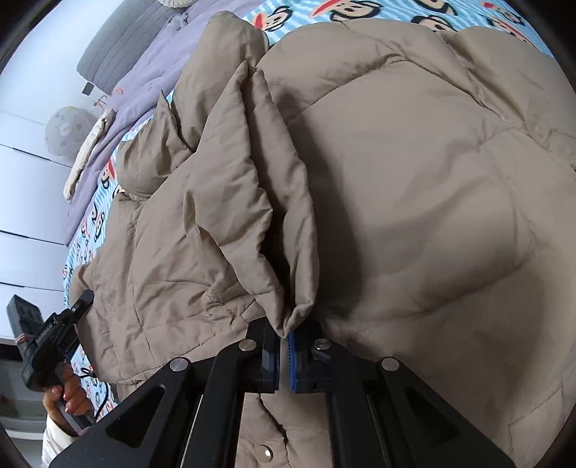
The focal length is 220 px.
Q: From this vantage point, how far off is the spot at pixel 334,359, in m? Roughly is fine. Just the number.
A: 0.07
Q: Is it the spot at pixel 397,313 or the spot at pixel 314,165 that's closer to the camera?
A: spot at pixel 397,313
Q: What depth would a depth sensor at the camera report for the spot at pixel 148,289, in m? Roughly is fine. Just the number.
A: 0.14
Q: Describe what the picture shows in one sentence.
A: Black gripper fingers pinch a fold of a brown jacket lying on a brightly patterned sheet, with a hand holding another black device at the left edge.
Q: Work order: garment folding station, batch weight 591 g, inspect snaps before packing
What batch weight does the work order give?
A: 591 g
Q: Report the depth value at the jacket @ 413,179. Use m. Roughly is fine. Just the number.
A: 0.08
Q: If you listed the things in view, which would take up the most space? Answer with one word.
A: Jacket
